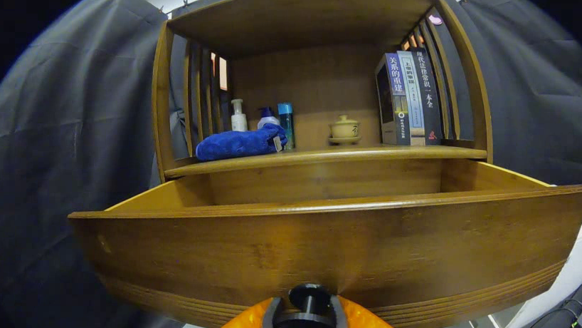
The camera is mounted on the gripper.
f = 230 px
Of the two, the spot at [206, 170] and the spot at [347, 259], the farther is the spot at [206, 170].
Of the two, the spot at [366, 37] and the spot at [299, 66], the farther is the spot at [299, 66].
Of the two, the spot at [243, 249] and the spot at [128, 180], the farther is the spot at [128, 180].
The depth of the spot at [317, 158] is 33.5 centimetres.
